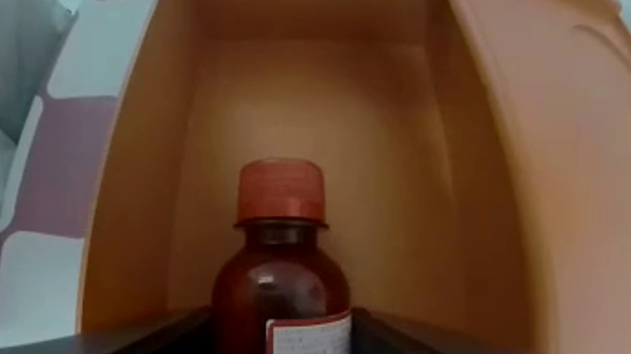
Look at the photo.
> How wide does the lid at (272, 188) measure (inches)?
About 0.7 in.
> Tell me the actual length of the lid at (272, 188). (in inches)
About 1.1 in.
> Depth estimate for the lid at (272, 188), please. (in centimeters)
About 8.8 cm.
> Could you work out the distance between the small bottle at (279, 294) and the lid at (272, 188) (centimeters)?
About 3.3 cm.
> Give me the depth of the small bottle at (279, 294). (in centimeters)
About 7.8 cm.
